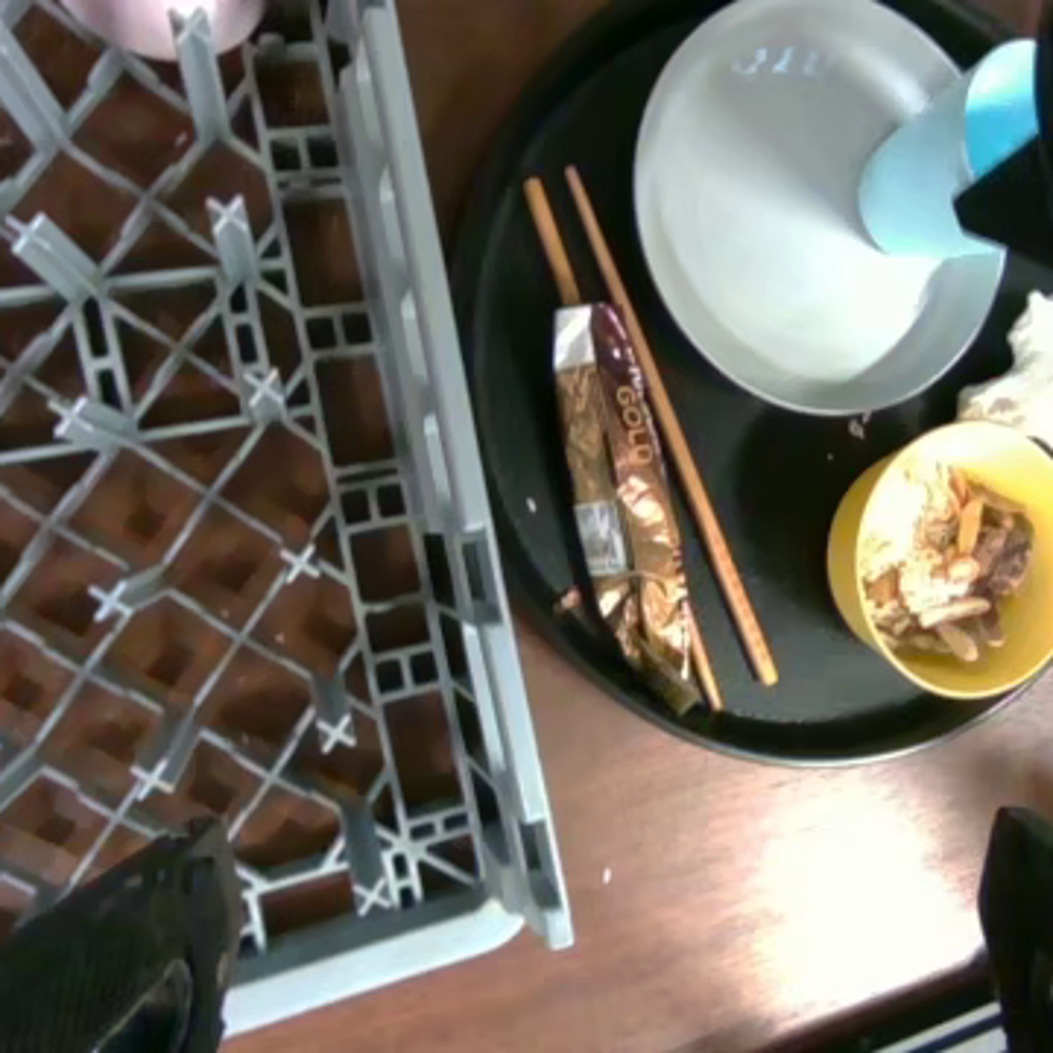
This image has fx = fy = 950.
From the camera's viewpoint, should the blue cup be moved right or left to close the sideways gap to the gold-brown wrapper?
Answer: Left.
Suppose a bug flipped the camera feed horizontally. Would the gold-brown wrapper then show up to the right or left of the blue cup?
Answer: Right.
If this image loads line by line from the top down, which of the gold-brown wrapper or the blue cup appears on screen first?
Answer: The blue cup.
